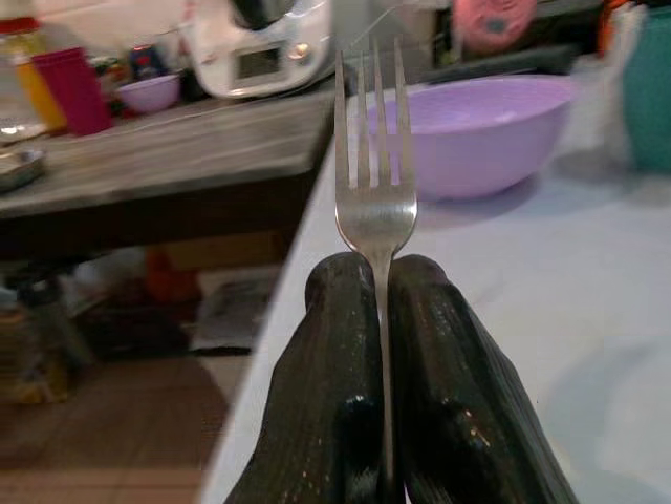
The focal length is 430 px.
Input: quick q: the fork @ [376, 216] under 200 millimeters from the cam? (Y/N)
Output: Y
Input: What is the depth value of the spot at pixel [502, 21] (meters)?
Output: About 0.612 meters from the camera.
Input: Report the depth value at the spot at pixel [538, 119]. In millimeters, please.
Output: It's 234 millimeters away.
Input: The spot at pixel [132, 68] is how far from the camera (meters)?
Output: The depth is 1.015 meters.
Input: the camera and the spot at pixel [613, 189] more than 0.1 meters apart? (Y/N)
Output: Y
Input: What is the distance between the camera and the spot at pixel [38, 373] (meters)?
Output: The depth is 1.167 meters.
